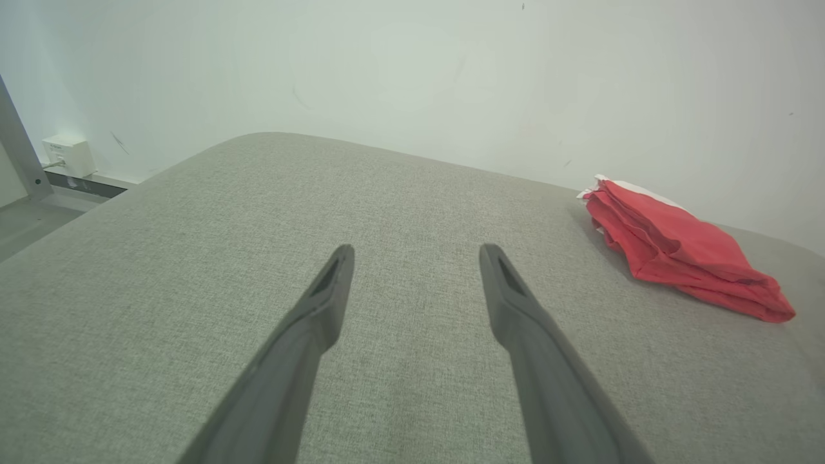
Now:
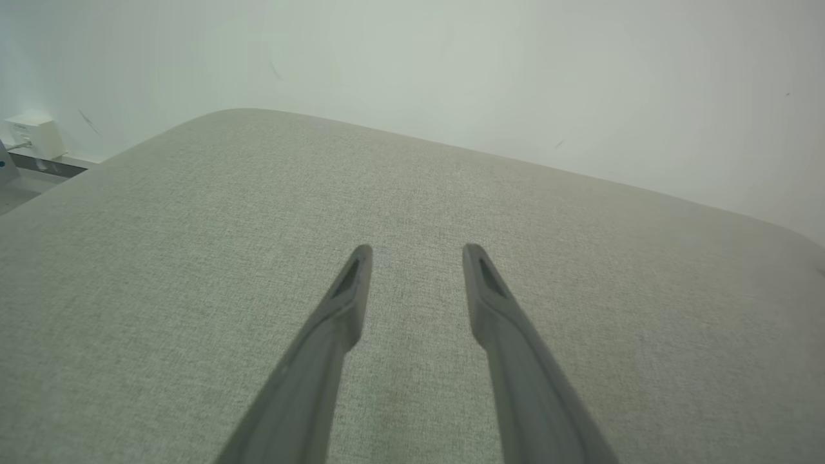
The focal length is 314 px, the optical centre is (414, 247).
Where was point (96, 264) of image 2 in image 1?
[148, 275]
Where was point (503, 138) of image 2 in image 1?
[512, 158]
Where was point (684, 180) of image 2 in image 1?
[691, 198]
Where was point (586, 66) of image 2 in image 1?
[592, 89]
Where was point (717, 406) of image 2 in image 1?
[722, 413]
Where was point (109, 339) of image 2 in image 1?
[164, 342]
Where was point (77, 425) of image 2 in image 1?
[137, 419]
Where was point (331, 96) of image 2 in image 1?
[349, 120]
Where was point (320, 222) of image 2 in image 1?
[346, 238]
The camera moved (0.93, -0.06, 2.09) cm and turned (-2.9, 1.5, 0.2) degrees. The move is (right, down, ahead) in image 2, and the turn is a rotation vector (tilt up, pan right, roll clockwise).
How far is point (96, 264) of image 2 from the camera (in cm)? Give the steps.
In image 1: (148, 275)
Lens distortion: too large to triangulate
Estimated depth ≈ 19.6 cm
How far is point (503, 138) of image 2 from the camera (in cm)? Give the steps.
In image 1: (512, 158)
Lens distortion: small
Corrected for the turn = (512, 158) rotated by (2.9, -1.5, -0.2) degrees = (504, 141)
Shift in y = 141 - 138 = 3 px, too small to triangulate
Estimated depth ≈ 63.5 cm
